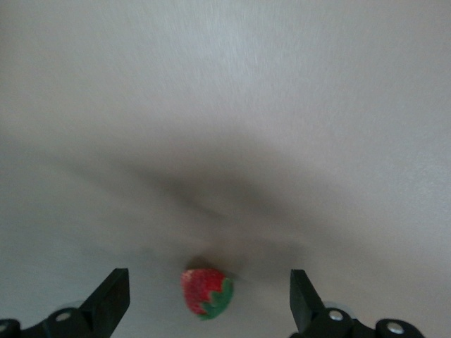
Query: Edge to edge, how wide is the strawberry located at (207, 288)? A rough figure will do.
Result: Something like 3 centimetres.
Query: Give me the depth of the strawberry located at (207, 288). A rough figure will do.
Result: The camera is 17 centimetres from the strawberry located at (207, 288).
